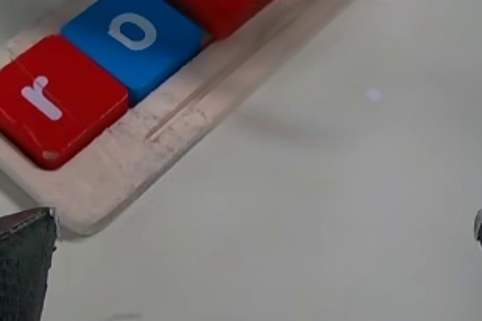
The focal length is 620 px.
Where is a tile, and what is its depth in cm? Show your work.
Pixel: (50, 102)
Edges: (8, 136), (94, 64)
Size in pixels = sqrt((94 - 8)^2 + (136 - 64)^2) = 112 px
Actual size: about 3.2 cm
Depth = focal length * actual size / size in pixels = 620 * 3.2 / 112 = 17.7 cm
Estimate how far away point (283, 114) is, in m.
0.186
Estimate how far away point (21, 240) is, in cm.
8.8
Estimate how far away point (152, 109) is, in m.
0.179
